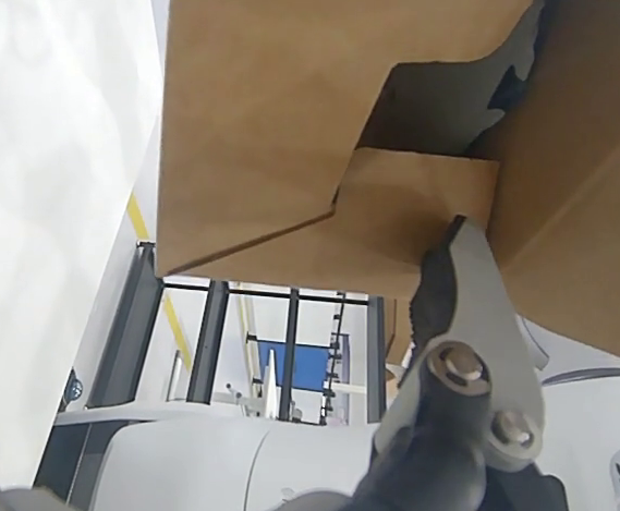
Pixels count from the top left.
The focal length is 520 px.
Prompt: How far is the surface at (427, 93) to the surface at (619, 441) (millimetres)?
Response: 439

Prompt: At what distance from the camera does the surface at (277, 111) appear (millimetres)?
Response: 88

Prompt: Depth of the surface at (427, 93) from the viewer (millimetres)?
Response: 118

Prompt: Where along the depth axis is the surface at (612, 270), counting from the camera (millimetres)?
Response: 113

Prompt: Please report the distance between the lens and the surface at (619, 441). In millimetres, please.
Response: 465

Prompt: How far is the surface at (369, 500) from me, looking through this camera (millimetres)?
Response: 71

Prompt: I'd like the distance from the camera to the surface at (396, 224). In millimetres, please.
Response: 126

